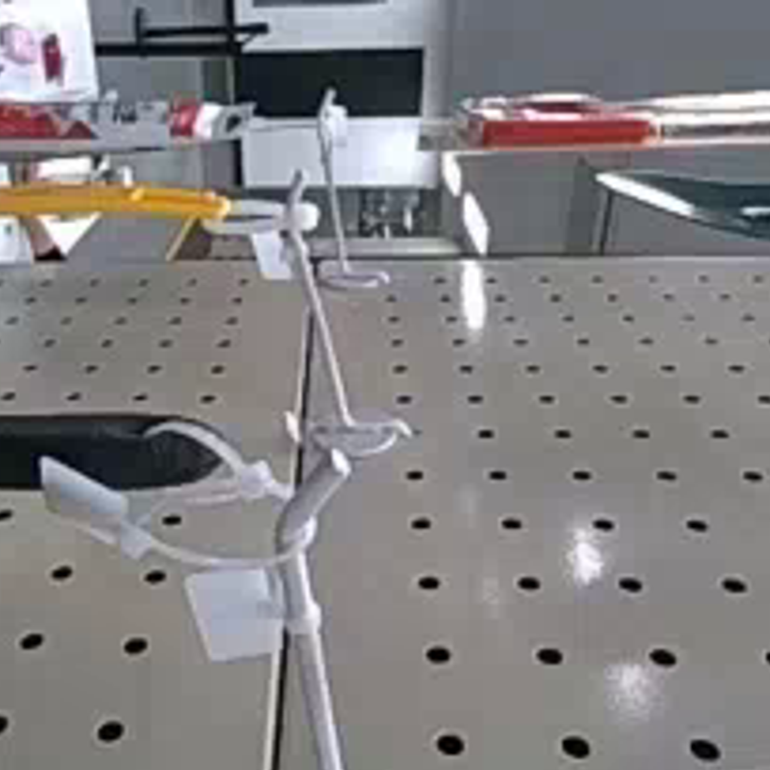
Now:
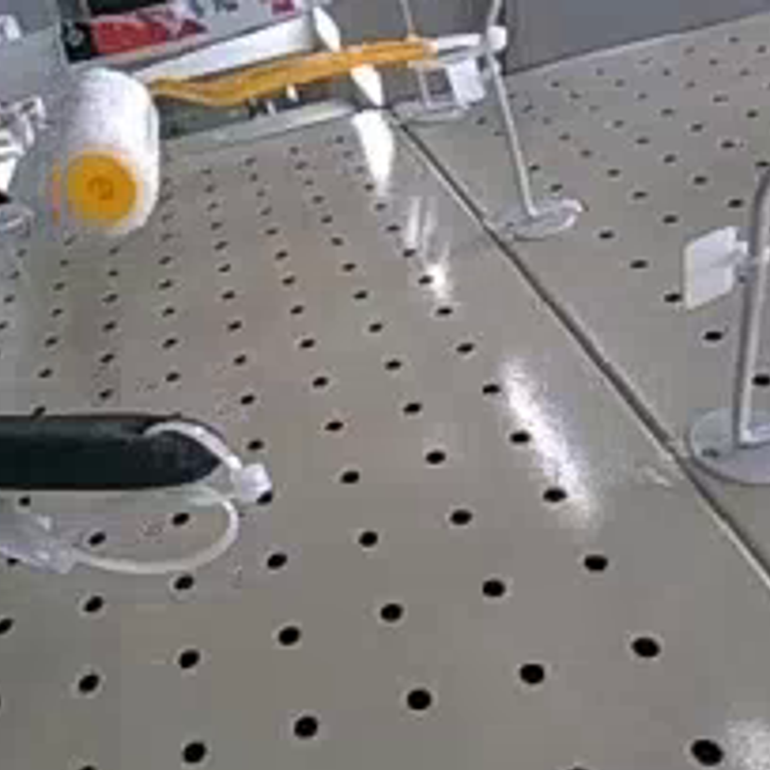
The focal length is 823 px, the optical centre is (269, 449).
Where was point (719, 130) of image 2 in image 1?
[618, 379]
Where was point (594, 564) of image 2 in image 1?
out of view
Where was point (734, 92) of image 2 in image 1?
[664, 338]
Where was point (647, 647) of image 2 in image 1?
out of view
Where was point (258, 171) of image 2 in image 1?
[140, 296]
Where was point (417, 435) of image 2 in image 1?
[4, 684]
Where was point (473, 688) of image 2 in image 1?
out of view
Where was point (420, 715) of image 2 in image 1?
out of view
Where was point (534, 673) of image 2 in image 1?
out of view
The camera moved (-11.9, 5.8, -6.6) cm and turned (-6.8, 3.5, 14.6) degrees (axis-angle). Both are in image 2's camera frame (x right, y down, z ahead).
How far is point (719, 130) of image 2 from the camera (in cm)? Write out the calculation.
Same point in image 1: (618, 379)
Lens distortion: small
Corrected for the turn = (618, 379) rotated by (6.8, -3.5, -14.6) degrees = (527, 203)
Shift in x = 527 - 719 = -192 px
Pixels from centre = 527 - 269 = 258 px
Depth = (focal length × move right - pixels from centre × move ahead) / shift = (823 × (-11.9) - 258 × (-6.6)) / (-192) = (-9793.7 - (-1702.8)) / (-192) = -8090.9 / (-192) = 42.1 cm
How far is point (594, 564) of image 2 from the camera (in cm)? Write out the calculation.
Same point in image 1: out of view, so can't triangulate
Estimated depth ≈ 23.0 cm
